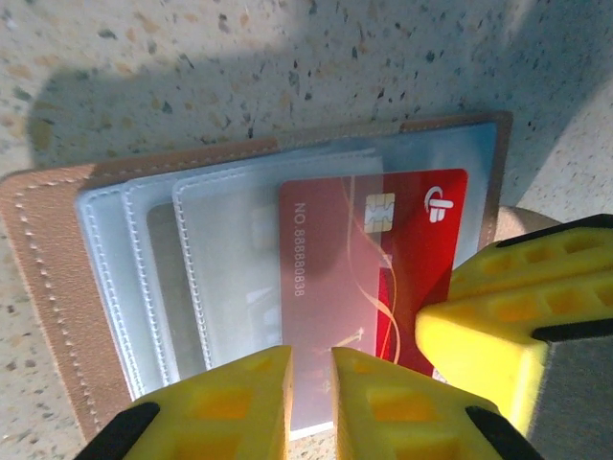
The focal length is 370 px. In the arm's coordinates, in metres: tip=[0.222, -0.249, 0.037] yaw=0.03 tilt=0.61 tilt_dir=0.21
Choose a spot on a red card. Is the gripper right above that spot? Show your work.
Red card: pixel (336, 248)
Spot straight below the gripper: (281, 335)
Error right in the image ~ 0.016 m
Error up in the image ~ 0.025 m
Image right, in the arm's axes = (cos(yaw), sin(yaw)) = (cos(0.03), sin(0.03)) = (1.000, 0.030)
Image up, in the arm's axes = (-sin(yaw), cos(yaw)) = (-0.030, 1.000)
Move = error right * image right + error up * image up = 0.016 * (1.000, 0.030) + 0.025 * (-0.030, 1.000) = (0.015, 0.025) m
Target = tip + move = (0.222, -0.249) + (0.015, 0.025) = (0.237, -0.224) m
Length of the move = sqrt(0.015**2 + 0.025**2) = 0.029 m
Lined up (within 0.02 m)? 0.029 >= 0.02, so no
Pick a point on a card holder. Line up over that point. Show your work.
Card holder: pixel (48, 278)
Spot straight below the gripper: (281, 335)
Error right in the image ~ -0.049 m
Error up in the image ~ 0.027 m
Image right, in the arm's axes = (cos(yaw), sin(yaw)) = (cos(0.03), sin(0.03)) = (1.000, 0.030)
Image up, in the arm's axes = (-sin(yaw), cos(yaw)) = (-0.030, 1.000)
Move = error right * image right + error up * image up = -0.049 * (1.000, 0.030) + 0.027 * (-0.030, 1.000) = (-0.050, 0.026) m
Target = tip + move = (0.222, -0.249) + (-0.050, 0.026) = (0.172, -0.223) m
Length of the move = sqrt((-0.050)**2 + 0.026**2) = 0.056 m
Already lined up (within 0.02 m)? 0.056 >= 0.02, so no
